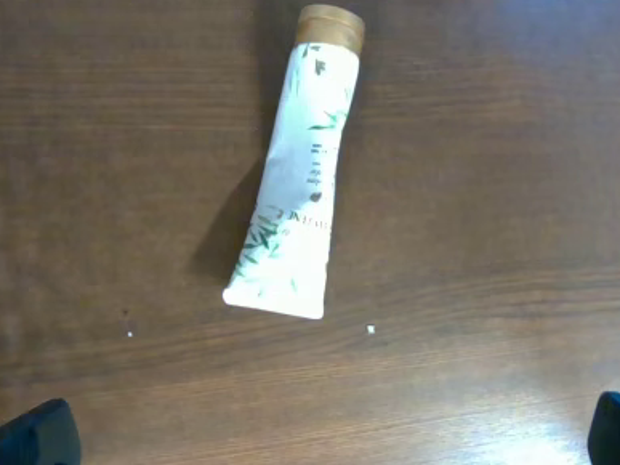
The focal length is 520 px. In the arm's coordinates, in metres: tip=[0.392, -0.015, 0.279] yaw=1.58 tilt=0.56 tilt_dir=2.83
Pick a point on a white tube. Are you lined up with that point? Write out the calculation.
White tube: pixel (277, 283)
Going straight down, the gripper lands at: (258, 316)
Error right in the picture ≈ 0.011 m
Error up in the picture ≈ 0.025 m
Picture right, in the arm's axes = (cos(yaw), sin(yaw)) = (cos(1.58), sin(1.58)) = (-0.009, 1.000)
Picture up, in the arm's axes = (-sin(yaw), cos(yaw)) = (-1.000, -0.009)
Move = error right × picture right + error up × picture up = 0.011 × (-0.009, 1.000) + 0.025 × (-1.000, -0.009) = (-0.025, 0.011) m
Target = tip + move = (0.392, -0.015) + (-0.025, 0.011) = (0.367, -0.004) m
Length of the move = √((-0.025)² + 0.011²) = 0.027 m
Lined up (within 0.02 m)? 0.027 ≥ 0.02, so no
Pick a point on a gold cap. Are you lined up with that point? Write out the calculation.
Gold cap: pixel (330, 24)
Going straight down, the gripper lands at: (258, 316)
Error right in the picture ≈ 0.042 m
Error up in the picture ≈ 0.198 m
Picture right, in the arm's axes = (cos(yaw), sin(yaw)) = (cos(1.58), sin(1.58)) = (-0.009, 1.000)
Picture up, in the arm's axes = (-sin(yaw), cos(yaw)) = (-1.000, -0.009)
Move = error right × picture right + error up × picture up = 0.042 × (-0.009, 1.000) + 0.198 × (-1.000, -0.009) = (-0.198, 0.040) m
Target = tip + move = (0.392, -0.015) + (-0.198, 0.040) = (0.194, 0.025) m
Length of the move = √((-0.198)² + 0.040²) = 0.202 m
Lined up (within 0.02 m)? 0.202 ≥ 0.02, so no
